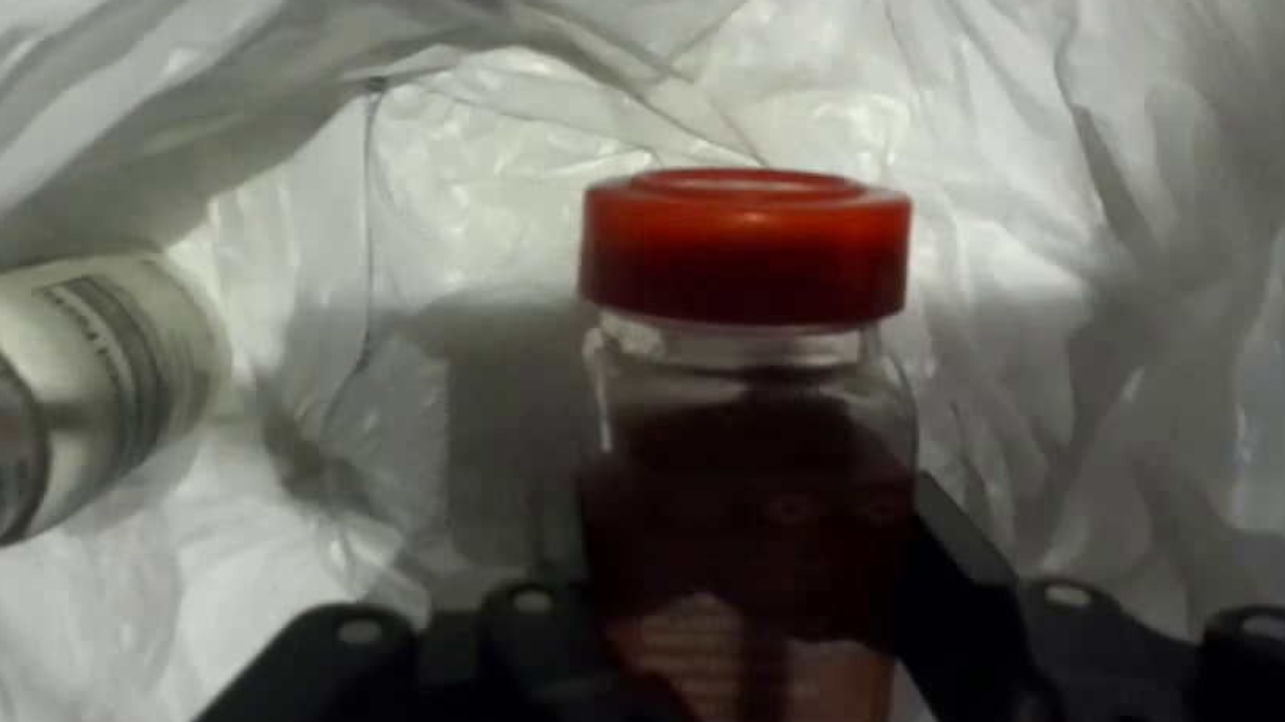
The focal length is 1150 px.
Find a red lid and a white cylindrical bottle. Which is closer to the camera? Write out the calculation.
Red lid: at (744, 261), depth ≈ 13.6 cm
White cylindrical bottle: at (88, 353), depth ≈ 19.1 cm
Depths: 13.6 < 19.1
Answer: red lid
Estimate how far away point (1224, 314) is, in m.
0.181
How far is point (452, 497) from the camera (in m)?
0.241
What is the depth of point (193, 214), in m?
0.230
